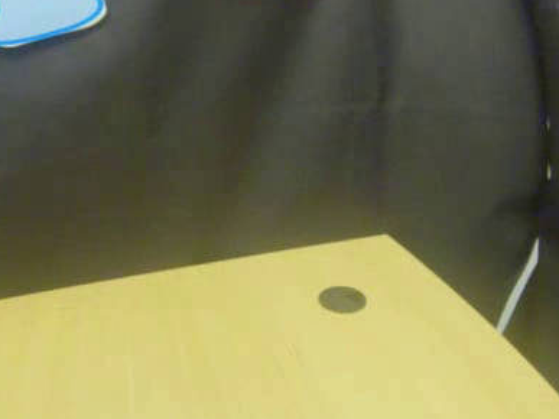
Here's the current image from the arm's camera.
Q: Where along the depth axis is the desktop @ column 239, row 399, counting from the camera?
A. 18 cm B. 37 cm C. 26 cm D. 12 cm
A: B
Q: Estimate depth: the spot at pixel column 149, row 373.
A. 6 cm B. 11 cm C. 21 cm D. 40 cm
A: D
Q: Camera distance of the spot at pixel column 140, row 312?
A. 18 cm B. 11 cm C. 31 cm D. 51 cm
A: D
